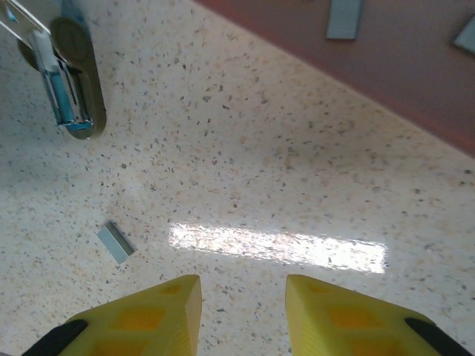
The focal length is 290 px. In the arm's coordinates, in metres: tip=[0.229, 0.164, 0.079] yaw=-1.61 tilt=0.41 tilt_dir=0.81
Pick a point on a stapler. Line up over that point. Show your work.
Stapler: at (55, 44)
Spot straight below the gripper: (282, 220)
Error right in the image ≈ -0.115 m
Error up in the image ≈ 0.095 m
Image right, in the arm's axes = (cos(yaw), sin(yaw)) = (cos(-1.61), sin(-1.61)) = (-0.039, -0.999)
Image up, in the arm's axes = (-sin(yaw), cos(yaw)) = (0.999, -0.039)
Move = error right × image right + error up × image up = -0.115 × (-0.039, -0.999) + 0.095 × (0.999, -0.039) = (0.099, 0.111) m
Target = tip + move = (0.229, 0.164) + (0.099, 0.111) = (0.328, 0.275) m
Distance to move = √(0.099² + 0.111²) = 0.149 m
Already lined up (within 0.02 m)? 0.149 ≥ 0.02, so no
